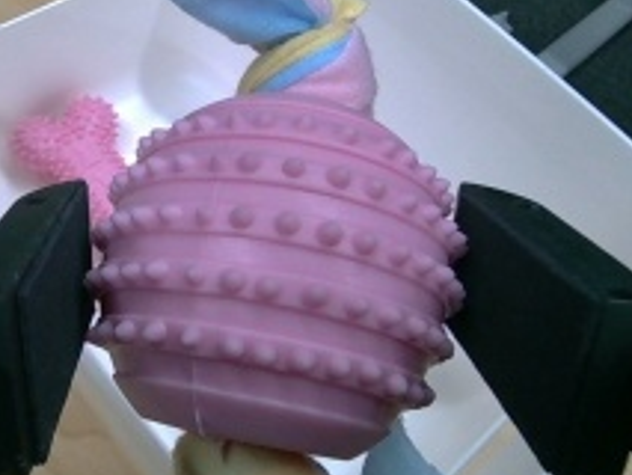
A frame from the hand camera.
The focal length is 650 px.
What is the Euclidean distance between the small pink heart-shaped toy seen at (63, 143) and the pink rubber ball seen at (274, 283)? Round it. 0.26 metres
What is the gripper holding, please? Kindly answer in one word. Ball
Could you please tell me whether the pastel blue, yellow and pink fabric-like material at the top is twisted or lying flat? The pastel material is twisted.
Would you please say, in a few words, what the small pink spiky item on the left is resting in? A white container
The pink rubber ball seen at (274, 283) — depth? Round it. 0.08 metres
